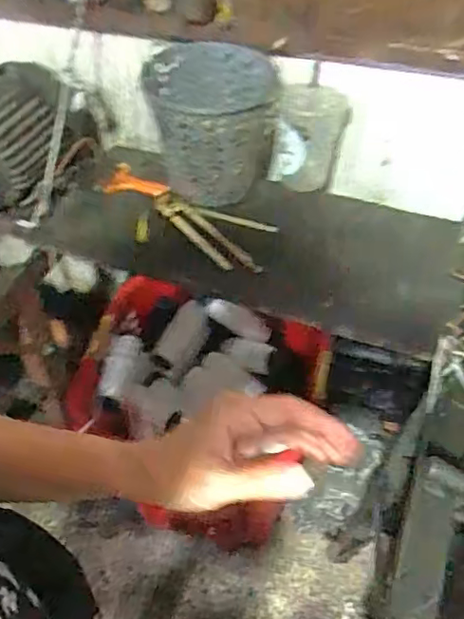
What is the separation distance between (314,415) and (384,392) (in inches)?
42.42

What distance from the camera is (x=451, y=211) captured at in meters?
1.080

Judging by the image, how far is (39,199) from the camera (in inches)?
38.27

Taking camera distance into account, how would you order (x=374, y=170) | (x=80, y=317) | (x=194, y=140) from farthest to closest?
(x=80, y=317) > (x=374, y=170) > (x=194, y=140)

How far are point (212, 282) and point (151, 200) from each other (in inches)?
7.19

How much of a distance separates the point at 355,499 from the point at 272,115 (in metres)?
0.851

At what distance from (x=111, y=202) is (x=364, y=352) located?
2.300ft

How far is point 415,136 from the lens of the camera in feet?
3.338

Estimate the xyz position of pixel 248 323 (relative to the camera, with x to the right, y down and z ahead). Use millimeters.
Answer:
(33, 30, 1191)

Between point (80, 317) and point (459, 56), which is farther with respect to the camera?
point (80, 317)

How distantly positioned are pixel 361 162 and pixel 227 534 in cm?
85.3

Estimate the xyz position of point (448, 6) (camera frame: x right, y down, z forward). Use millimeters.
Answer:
(298, -414, 850)

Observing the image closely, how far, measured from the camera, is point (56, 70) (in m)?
0.999

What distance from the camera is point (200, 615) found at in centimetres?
122.8

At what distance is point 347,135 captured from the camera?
3.437 ft

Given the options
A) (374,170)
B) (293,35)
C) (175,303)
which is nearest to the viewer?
(293,35)

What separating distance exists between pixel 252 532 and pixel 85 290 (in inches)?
29.17

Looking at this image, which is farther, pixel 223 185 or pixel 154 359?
pixel 154 359

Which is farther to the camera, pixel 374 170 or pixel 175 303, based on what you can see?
pixel 175 303

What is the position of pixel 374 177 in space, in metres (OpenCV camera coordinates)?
(0.258, -0.236, 1.090)

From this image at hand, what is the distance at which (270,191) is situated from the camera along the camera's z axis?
3.347 ft

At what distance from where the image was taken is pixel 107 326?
1106mm

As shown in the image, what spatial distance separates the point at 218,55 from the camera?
0.953 metres
